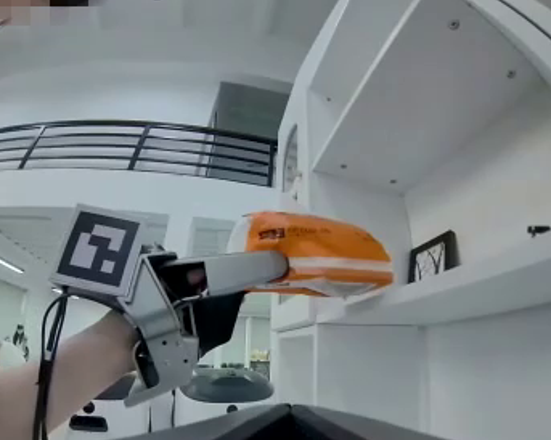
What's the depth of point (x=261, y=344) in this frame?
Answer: 498.8 centimeters
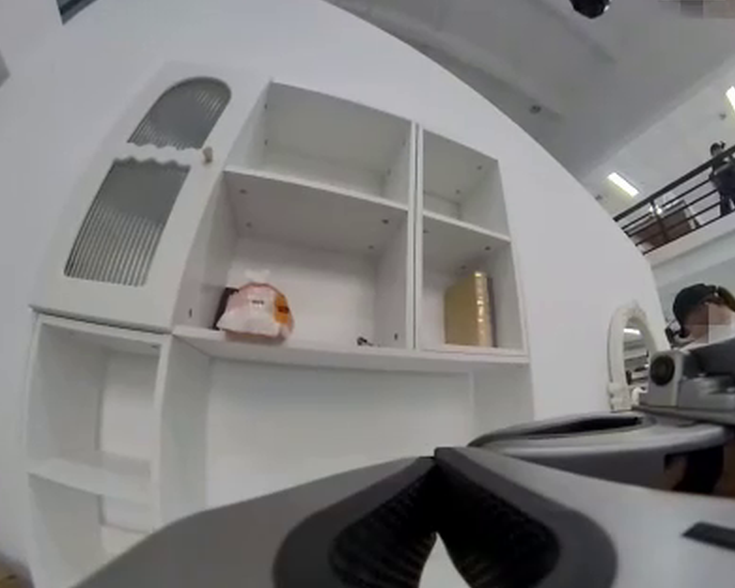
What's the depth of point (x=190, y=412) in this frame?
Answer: 47.3 centimeters
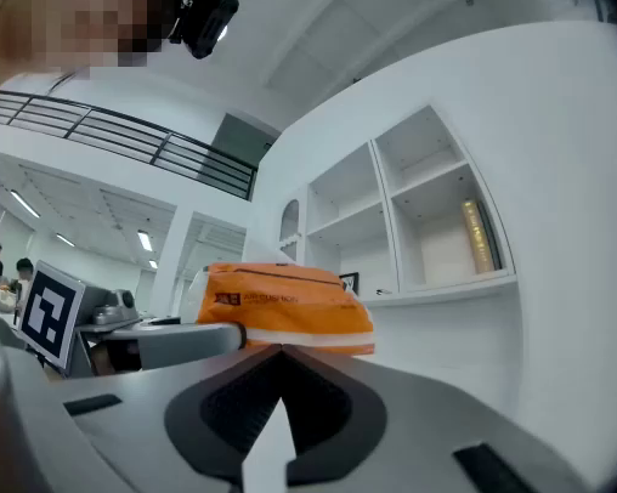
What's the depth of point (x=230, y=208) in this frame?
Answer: 219.1 centimeters
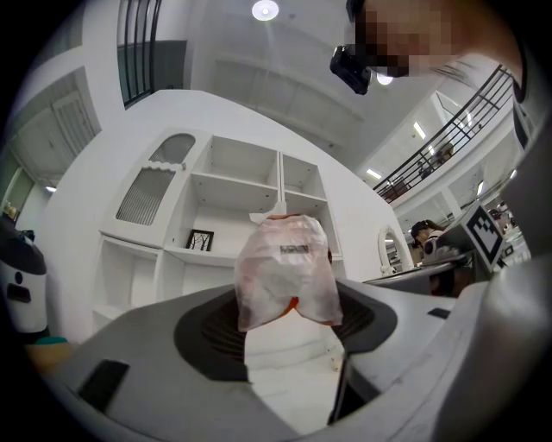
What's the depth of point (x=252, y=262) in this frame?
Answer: 6.6 centimeters
